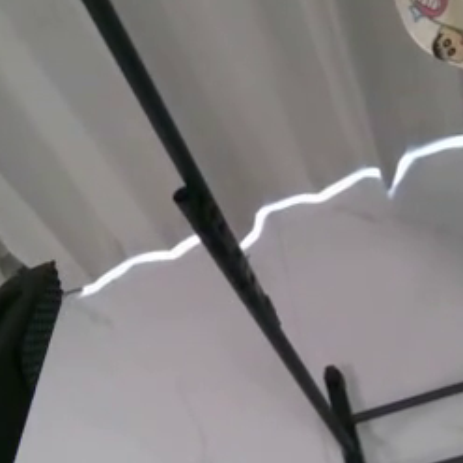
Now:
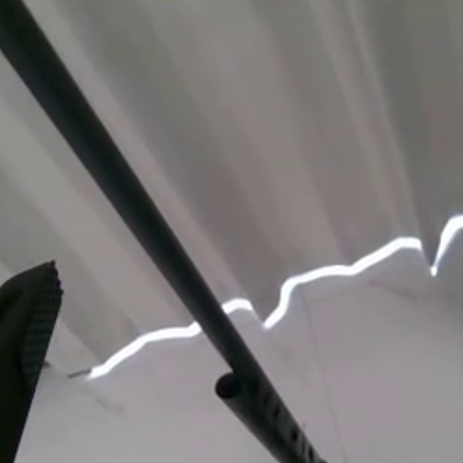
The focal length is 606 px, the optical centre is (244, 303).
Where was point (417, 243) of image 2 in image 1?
[377, 172]
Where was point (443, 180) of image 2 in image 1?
[400, 115]
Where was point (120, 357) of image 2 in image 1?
[109, 277]
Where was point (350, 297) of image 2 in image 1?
[317, 221]
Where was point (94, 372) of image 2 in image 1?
[85, 290]
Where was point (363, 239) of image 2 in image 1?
[330, 170]
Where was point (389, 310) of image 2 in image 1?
[349, 230]
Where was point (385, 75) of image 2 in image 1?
[345, 13]
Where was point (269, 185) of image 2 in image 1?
[245, 115]
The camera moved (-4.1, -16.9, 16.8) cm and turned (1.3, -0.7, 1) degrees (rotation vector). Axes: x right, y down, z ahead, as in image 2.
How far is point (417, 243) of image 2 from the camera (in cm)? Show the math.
In image 1: (377, 172)
Lens distortion: small
With the camera's turn undone = (377, 172) rotated by (-1.3, 0.7, -1) degrees = (382, 184)
Parallax in y = 184 - 243 = -59 px
Pixels from centre = 184 - 303 = -119 px
Depth = (focal length * move down - pixels from centre * move ahead) / parallax = (606 * (-16.9) - (-119) * 16.8) / (-59) = (-10241.4 - (-1999.2)) / (-59) = -8242.2 / (-59) = 139.7 cm
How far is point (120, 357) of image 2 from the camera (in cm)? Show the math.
In image 1: (109, 277)
Lens distortion: small
With the camera's turn undone = (109, 277) rotated by (-1.3, 0.7, -1) degrees = (117, 293)
Parallax in y = 293 - 357 = -64 px
Pixels from centre = 293 - 303 = -10 px
Depth = (focal length * move down - pixels from centre * move ahead) / parallax = (606 * (-16.9) - (-10) * 16.8) / (-64) = (-10241.4 - (-168)) / (-64) = -10073.4 / (-64) = 157.4 cm
